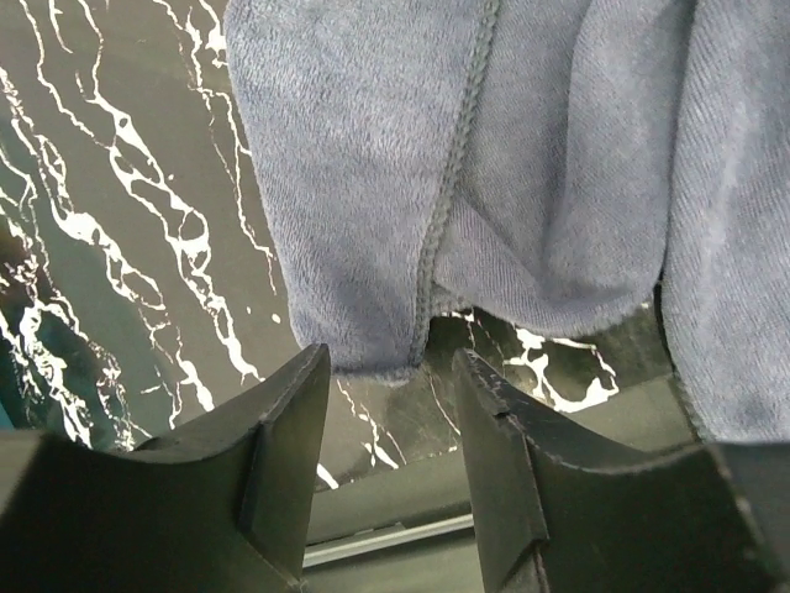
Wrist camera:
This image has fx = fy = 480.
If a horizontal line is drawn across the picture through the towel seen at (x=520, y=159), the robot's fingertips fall below it.
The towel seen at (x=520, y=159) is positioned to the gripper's right.
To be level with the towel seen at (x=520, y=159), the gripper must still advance 6 centimeters.
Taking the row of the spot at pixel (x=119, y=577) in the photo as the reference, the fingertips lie above it.
